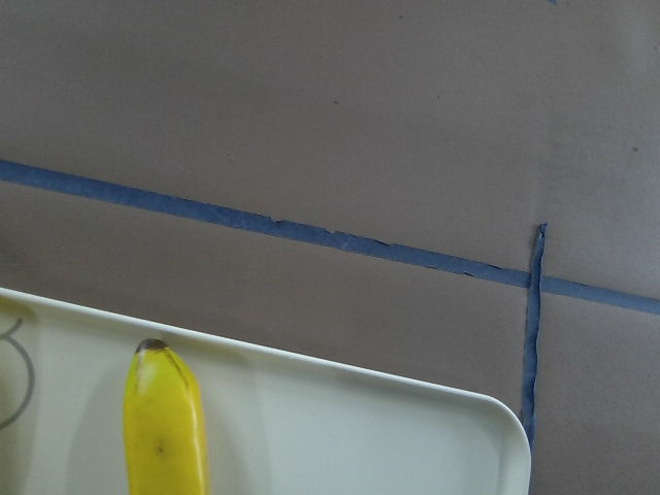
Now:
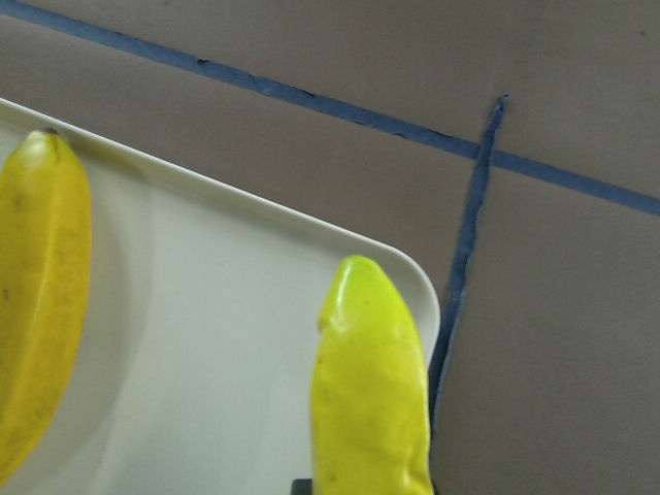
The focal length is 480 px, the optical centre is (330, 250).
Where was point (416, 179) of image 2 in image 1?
[486, 315]
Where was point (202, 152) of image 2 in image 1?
[296, 319]
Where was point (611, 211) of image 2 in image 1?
[631, 317]
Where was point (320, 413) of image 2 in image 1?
out of view
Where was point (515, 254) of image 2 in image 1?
[569, 368]
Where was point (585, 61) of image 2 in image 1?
[598, 182]
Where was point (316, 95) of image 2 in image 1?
[389, 244]
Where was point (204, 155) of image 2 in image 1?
[299, 322]
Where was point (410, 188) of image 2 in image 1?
[483, 323]
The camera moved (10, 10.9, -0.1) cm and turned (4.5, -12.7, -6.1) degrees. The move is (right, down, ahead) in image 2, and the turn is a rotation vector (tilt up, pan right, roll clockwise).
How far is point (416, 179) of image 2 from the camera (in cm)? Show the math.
In image 1: (486, 315)
Lens distortion: small
Without the rotation = (486, 315) rotated by (-4.5, 12.7, 6.1) degrees = (607, 387)
Shift in y = 387 - 179 = 208 px
Pixels from centre = 387 - 250 = 137 px
Depth = (focal length * move down - pixels from centre * move ahead) / shift = (480 * 10.9 - 137 * (-0.1)) / 208 = (5232 - (-13.7)) / 208 = 5245.7 / 208 = 25.2 cm
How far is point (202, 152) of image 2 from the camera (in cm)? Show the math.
In image 1: (296, 319)
Lens distortion: small
Without the rotation = (296, 319) rotated by (-4.5, 12.7, 6.1) degrees = (394, 360)
Shift in y = 360 - 152 = 208 px
Pixels from centre = 360 - 250 = 110 px
Depth = (focal length * move down - pixels from centre * move ahead) / shift = (480 * 10.9 - 110 * (-0.1)) / 208 = (5232 - (-11)) / 208 = 5243 / 208 = 25.2 cm
